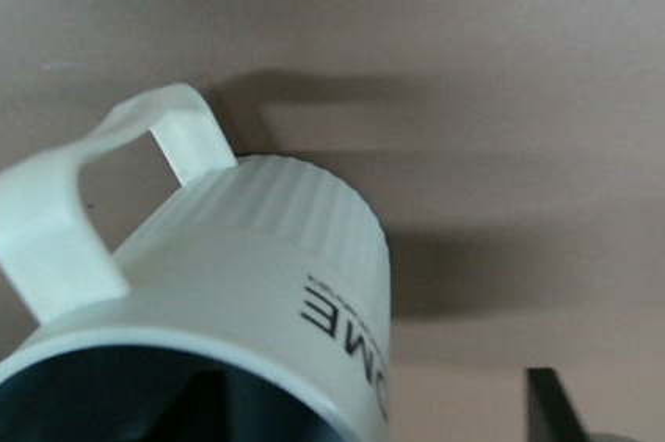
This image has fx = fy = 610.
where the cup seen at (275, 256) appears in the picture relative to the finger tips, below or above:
Above.
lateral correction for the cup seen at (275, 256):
Left by 2.1 cm.
